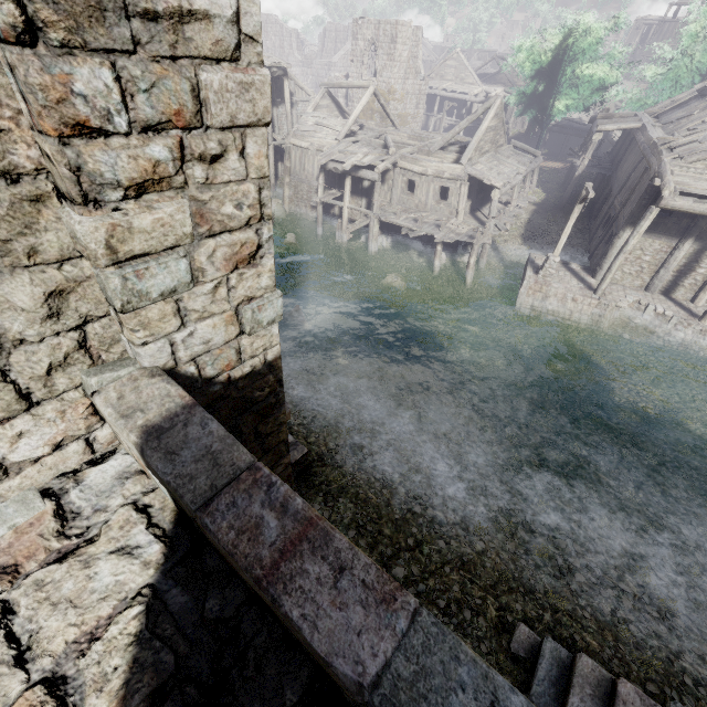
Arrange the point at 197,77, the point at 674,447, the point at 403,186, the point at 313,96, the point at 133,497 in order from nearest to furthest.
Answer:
the point at 197,77 < the point at 133,497 < the point at 674,447 < the point at 403,186 < the point at 313,96

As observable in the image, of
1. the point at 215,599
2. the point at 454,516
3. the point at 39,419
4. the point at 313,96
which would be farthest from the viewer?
the point at 313,96

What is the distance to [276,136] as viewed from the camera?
3127 centimetres

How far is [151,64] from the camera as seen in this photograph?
5.97ft

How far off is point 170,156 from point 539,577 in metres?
10.7

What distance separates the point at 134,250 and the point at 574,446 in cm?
1410

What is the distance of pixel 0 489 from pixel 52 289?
1586 mm

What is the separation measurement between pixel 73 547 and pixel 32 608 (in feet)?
1.17

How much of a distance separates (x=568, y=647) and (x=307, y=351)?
12.2 meters

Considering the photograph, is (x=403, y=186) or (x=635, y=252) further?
(x=403, y=186)

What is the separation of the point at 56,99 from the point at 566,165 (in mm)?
46529

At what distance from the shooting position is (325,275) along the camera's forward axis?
2194 centimetres

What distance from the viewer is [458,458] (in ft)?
38.2

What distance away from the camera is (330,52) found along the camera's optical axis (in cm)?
6094

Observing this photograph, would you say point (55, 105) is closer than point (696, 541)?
Yes

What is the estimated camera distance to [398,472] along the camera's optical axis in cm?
1079

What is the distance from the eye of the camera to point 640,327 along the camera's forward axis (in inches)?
718

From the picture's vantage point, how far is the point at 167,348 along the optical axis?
2.75m

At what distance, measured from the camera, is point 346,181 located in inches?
919

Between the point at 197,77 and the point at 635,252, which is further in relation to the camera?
the point at 635,252

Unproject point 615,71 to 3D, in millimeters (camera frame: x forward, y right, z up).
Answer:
(30125, 22358, 24053)

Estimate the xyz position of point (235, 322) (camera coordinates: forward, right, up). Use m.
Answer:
(3.15, -1.05, 0.28)

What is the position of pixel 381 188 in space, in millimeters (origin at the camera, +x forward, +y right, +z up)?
(24578, 1959, 11483)
